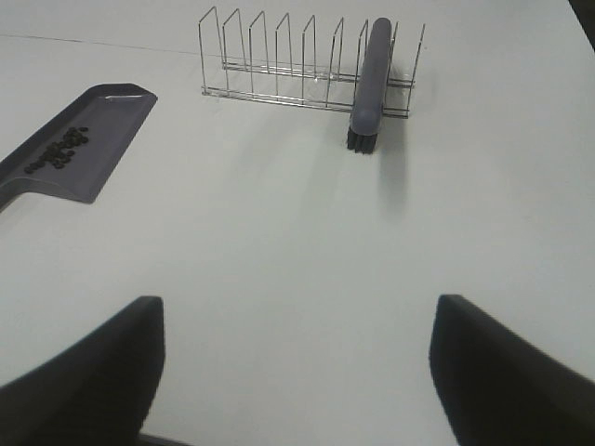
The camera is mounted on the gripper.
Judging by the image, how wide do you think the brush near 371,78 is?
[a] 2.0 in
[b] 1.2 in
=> b
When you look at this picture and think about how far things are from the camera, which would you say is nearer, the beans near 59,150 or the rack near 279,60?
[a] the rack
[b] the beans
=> b
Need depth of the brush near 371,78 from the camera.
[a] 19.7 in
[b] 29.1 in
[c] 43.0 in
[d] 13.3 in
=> a
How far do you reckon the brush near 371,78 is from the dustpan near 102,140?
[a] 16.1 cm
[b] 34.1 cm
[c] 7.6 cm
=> b
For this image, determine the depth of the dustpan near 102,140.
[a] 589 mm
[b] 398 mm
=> a
